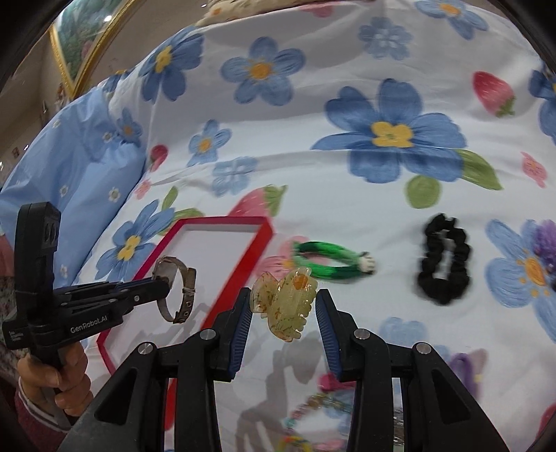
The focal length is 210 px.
Does the point at (209, 238) sit beyond the 0.2 m mark from the camera?
A: Yes
B: No
A
Looking at this photo, what's the depth of the point at (198, 81)?
A: 0.381 m
B: 0.195 m
A
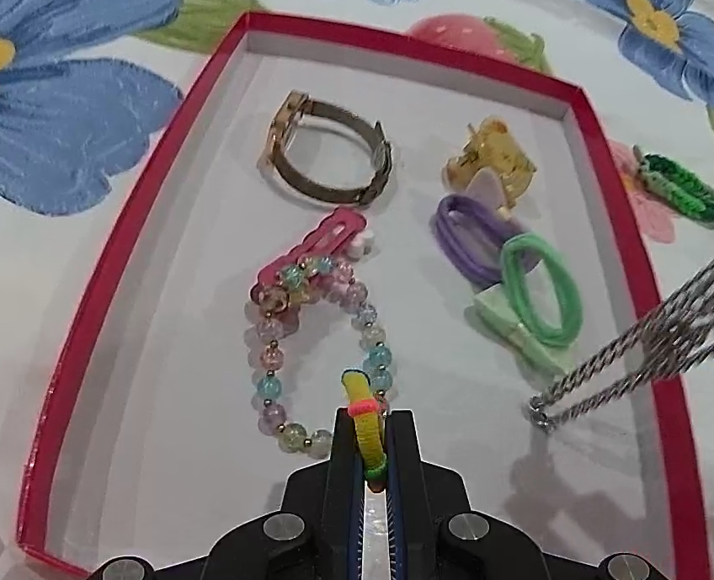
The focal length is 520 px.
Does the point at (52, 218) sit beyond the 0.09 m mark from the camera?
A: No
B: Yes
B
Looking at this photo, what's the depth of the point at (118, 290)?
A: 0.113 m
B: 0.166 m
B
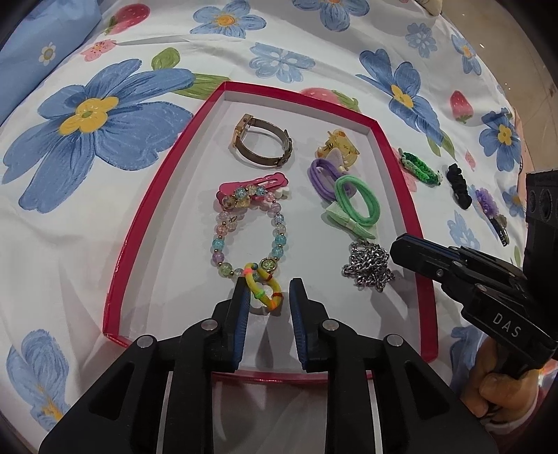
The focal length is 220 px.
Does the point at (316, 121) sit beyond the 0.61 m mark from the camera?
A: No
B: Yes
A
Looking at this photo, what's the depth of the point at (250, 85)?
A: 0.446 m
B: 0.883 m
C: 0.225 m
C
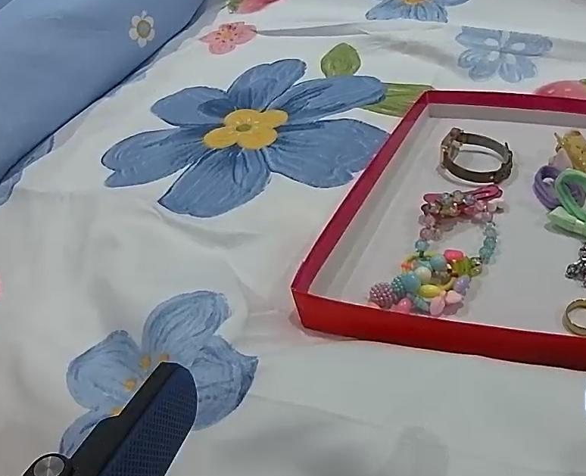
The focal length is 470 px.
Does the point at (437, 184) sit beyond the 0.2 m mark from the camera?
A: No
B: Yes
B
Looking at this photo, what's the depth of the point at (329, 209)?
A: 0.593 m
B: 0.331 m
B
